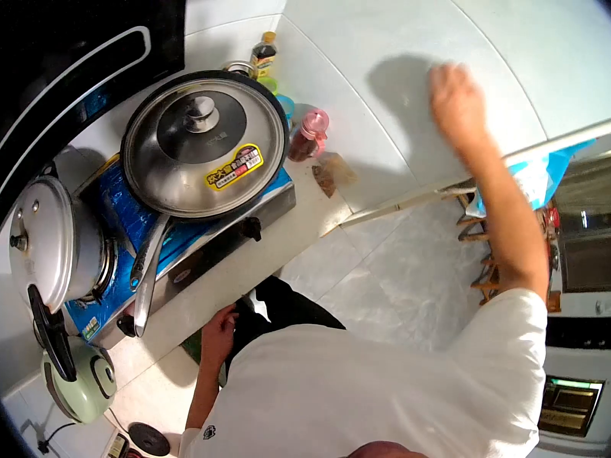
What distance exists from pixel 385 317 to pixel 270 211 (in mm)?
1370

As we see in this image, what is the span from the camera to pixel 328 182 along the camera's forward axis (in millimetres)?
692

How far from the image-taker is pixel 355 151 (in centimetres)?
57.6

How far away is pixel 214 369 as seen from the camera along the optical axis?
399 mm

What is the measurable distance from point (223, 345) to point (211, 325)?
5.4cm

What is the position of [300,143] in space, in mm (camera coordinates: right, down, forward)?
(-17, -251, 662)

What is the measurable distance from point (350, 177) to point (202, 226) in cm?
38.7

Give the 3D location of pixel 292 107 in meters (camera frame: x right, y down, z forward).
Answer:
(-0.041, -0.347, 0.606)

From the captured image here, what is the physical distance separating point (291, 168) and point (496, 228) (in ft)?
1.865

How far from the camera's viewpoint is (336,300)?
57.21 inches

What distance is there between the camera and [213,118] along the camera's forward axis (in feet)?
1.139

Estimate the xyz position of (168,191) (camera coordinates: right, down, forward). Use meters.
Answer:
(-0.257, -0.071, 0.382)

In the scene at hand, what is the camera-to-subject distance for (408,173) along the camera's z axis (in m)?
0.465

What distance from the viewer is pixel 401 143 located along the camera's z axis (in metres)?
0.442

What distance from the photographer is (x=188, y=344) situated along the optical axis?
1.749 feet

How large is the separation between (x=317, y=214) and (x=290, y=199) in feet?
0.402

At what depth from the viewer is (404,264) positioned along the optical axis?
1.637 metres

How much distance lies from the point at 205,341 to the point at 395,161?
574 millimetres
